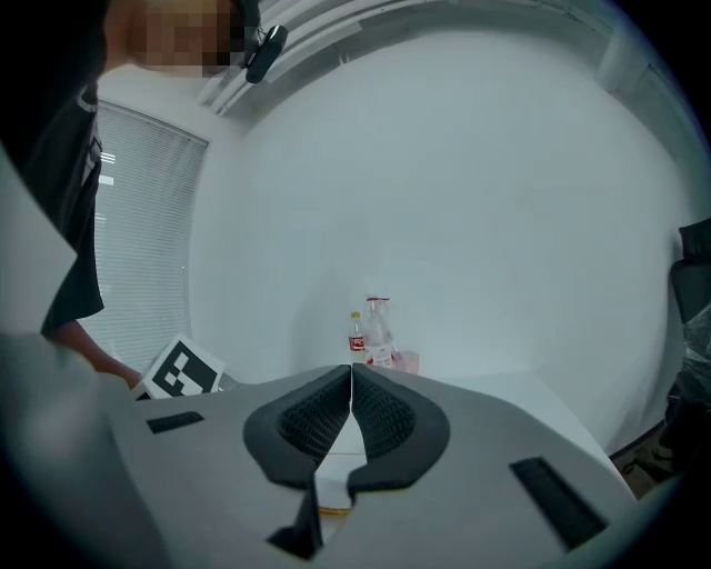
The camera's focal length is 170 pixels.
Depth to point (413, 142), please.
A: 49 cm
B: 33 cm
A: 49 cm
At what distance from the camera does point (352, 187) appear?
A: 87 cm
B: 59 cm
B: 59 cm
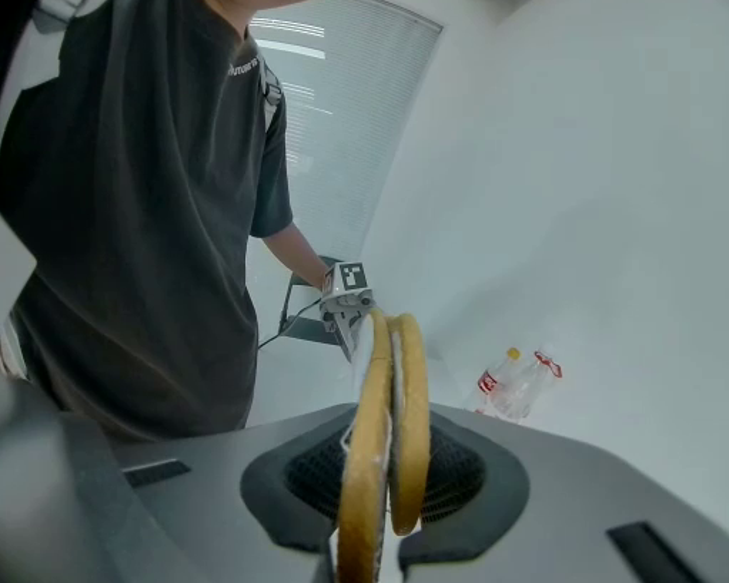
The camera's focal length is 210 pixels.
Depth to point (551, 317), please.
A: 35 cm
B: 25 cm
A: 35 cm
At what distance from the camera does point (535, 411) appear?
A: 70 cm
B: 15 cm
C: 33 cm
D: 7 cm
C: 33 cm
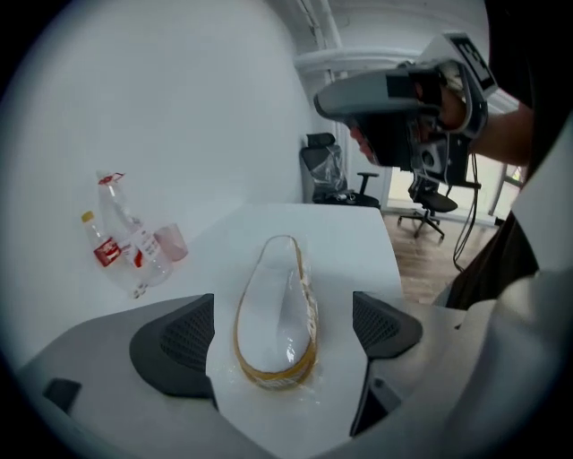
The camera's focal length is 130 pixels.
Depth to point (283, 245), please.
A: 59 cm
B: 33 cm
B: 33 cm
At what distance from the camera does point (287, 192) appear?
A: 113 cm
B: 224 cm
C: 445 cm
A: 113 cm
